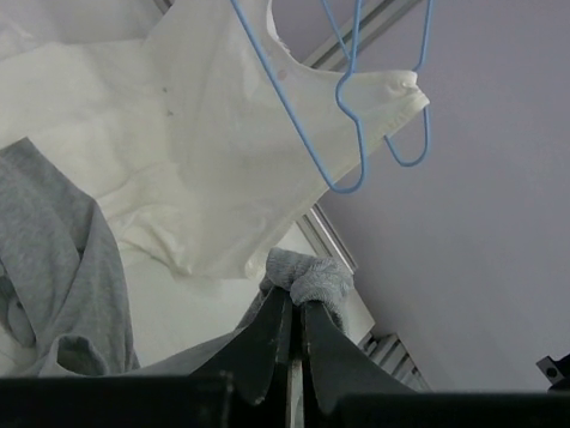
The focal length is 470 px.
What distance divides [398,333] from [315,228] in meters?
0.247

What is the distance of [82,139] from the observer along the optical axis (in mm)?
545

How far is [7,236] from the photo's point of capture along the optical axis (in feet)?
1.320

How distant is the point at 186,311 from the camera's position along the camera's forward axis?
0.558 m

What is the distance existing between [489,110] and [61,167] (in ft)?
1.766

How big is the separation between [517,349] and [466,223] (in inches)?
8.64

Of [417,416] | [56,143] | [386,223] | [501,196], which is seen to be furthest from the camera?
[386,223]

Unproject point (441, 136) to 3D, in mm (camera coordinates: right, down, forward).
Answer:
(225, -112, 675)

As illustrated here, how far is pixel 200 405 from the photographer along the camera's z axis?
33mm

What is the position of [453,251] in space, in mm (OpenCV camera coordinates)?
(262, 58, 721)

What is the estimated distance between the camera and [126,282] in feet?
1.708

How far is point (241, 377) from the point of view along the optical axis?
78 mm

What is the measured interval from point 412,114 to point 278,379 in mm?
363

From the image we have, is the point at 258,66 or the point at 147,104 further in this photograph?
the point at 147,104

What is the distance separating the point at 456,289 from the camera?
2.419 feet

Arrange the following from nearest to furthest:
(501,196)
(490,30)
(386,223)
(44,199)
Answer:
(44,199) < (490,30) < (501,196) < (386,223)

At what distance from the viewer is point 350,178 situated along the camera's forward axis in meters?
0.774

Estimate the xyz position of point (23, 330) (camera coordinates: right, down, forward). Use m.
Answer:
(-0.234, 0.104, 0.413)

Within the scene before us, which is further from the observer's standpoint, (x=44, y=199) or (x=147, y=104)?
(x=147, y=104)

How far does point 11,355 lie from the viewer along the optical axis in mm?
409

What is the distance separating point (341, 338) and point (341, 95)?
0.377 metres

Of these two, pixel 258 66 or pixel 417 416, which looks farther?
pixel 258 66

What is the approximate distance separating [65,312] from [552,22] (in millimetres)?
622
